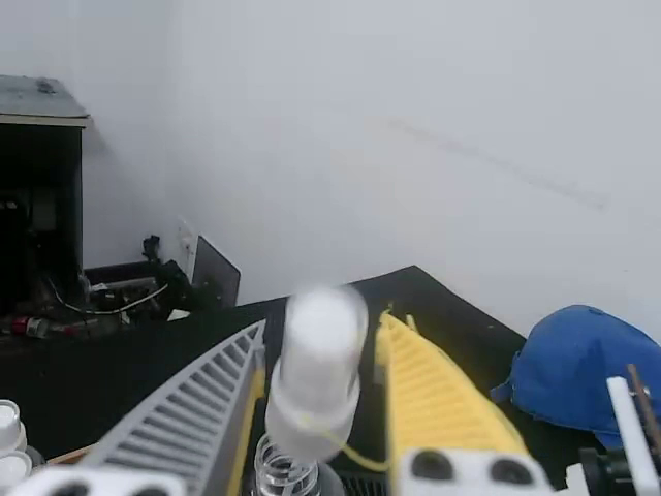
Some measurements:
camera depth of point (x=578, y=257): 26.4 inches
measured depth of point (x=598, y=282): 25.8 inches
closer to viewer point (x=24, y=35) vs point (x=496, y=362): Point (x=496, y=362)
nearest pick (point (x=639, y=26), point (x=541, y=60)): Point (x=639, y=26)
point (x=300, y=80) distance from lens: 42.3 inches
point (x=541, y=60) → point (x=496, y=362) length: 17.9 inches
